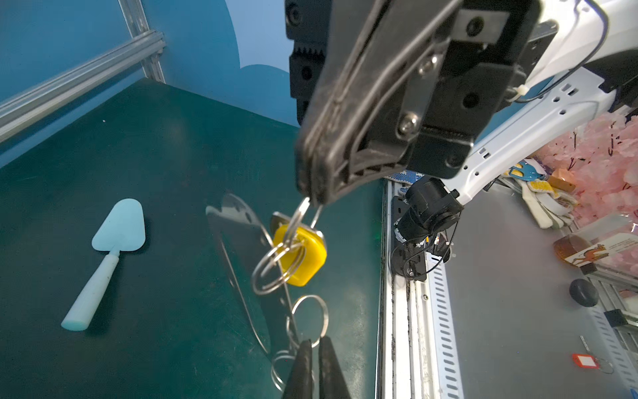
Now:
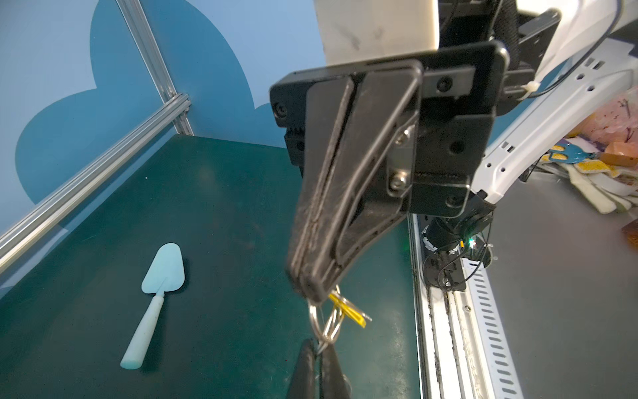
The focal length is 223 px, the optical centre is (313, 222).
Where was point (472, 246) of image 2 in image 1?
[435, 242]
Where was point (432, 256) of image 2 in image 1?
[400, 247]
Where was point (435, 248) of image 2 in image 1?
[404, 240]
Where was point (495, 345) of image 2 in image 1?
[444, 331]
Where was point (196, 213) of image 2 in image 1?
[163, 171]
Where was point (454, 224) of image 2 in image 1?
[425, 219]
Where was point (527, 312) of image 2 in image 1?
[473, 305]
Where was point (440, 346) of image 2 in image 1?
[397, 329]
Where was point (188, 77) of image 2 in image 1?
[165, 12]
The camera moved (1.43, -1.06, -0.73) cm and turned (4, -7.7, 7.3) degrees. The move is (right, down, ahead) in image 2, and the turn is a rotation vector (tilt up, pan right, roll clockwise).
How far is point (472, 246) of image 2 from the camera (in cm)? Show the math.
Match in image 1: (435, 242)
Lens distortion: small
Without the rotation = (435, 242) rotated by (-4, 7.7, -7.3) degrees = (481, 241)
Parallax in x = 481 - 472 = 9 px, too small to triangulate
Depth: about 41.4 cm
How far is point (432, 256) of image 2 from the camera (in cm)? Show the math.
Match in image 1: (400, 247)
Lens distortion: small
Without the rotation = (400, 247) rotated by (-4, 7.7, -7.3) degrees = (441, 251)
Parallax in x = 441 - 432 = 9 px, too small to triangulate
Depth: about 43.7 cm
